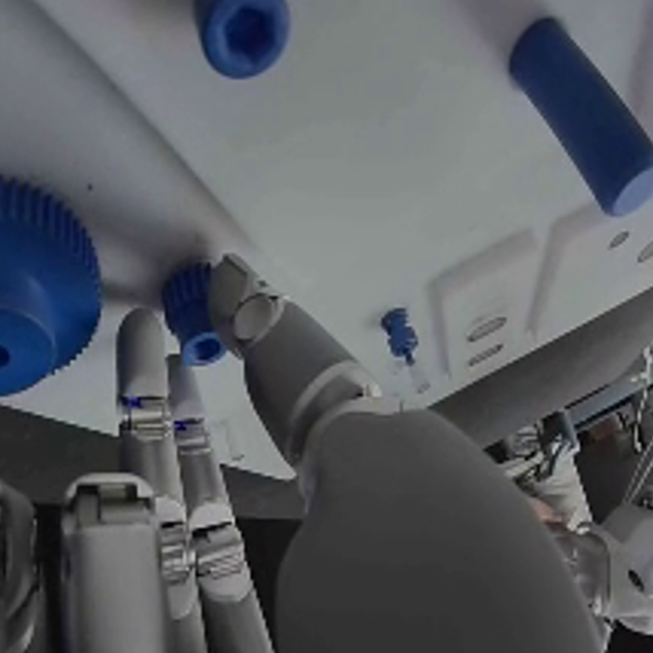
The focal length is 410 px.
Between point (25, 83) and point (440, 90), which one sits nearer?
point (25, 83)

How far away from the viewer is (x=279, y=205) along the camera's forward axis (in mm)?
107

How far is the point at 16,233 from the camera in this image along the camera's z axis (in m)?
0.074

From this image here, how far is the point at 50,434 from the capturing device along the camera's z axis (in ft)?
0.565

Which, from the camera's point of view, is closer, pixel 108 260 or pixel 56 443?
pixel 108 260

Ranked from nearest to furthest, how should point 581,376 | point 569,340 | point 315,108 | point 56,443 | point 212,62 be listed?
point 212,62 < point 315,108 < point 56,443 < point 569,340 < point 581,376

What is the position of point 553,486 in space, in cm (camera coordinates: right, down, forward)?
(94.5, 47.1, 149.7)

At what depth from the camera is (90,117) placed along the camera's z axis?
3.05 inches

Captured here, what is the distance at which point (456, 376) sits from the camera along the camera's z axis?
27.6cm

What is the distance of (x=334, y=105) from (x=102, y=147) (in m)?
0.051

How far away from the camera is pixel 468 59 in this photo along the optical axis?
8.9 cm

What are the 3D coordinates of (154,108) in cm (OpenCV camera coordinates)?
(-3.1, -3.5, 7.2)

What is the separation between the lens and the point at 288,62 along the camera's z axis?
7.7 cm

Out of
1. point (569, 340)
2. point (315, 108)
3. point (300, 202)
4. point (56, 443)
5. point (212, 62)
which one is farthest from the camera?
point (569, 340)

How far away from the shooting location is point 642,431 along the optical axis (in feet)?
4.115

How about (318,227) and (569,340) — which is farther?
(569,340)

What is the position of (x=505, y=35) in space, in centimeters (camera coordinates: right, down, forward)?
(4.0, -5.5, 8.5)

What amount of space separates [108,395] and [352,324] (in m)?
0.109

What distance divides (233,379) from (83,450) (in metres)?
0.094

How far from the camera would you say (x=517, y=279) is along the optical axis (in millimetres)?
193

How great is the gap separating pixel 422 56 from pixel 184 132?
0.051 metres

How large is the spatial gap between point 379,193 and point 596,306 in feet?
0.801

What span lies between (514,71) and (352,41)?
0.041m
